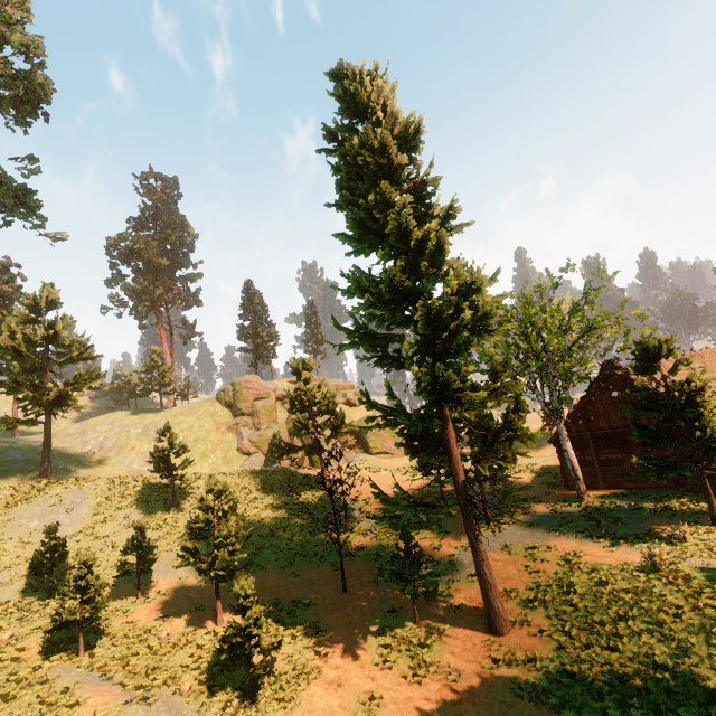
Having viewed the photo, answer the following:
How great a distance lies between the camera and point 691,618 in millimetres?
11250

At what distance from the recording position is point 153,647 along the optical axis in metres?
14.0

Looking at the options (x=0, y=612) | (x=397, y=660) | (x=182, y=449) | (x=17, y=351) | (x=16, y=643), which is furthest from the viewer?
(x=17, y=351)

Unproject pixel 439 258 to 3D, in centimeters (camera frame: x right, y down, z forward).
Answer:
(294, -359, 1298)

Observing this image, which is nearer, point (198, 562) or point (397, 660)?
point (397, 660)

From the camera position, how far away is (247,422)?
135 ft

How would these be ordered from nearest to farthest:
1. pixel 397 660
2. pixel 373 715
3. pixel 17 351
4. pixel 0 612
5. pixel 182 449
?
pixel 373 715 < pixel 397 660 < pixel 0 612 < pixel 182 449 < pixel 17 351

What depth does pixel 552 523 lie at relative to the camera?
19.4 meters

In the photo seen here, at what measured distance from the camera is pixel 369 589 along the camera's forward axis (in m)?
17.7

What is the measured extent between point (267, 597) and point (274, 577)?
1918 mm

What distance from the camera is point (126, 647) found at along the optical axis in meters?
14.1

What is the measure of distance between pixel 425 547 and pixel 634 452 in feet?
48.1

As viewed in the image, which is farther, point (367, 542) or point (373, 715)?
point (367, 542)

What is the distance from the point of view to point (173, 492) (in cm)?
2683

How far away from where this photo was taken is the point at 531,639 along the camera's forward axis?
12.5m

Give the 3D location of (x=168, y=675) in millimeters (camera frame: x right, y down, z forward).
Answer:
(-6712, 11226, 12672)

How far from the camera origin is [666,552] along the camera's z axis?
48.3 ft

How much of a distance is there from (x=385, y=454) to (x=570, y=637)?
31.4 metres

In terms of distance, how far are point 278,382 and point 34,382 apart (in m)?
28.9

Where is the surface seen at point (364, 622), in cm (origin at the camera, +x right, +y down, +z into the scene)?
(26, 1121, 1517)

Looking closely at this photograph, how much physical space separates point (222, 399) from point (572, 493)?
123 feet

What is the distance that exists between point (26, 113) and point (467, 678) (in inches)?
2168

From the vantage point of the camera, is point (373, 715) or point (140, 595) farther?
point (140, 595)
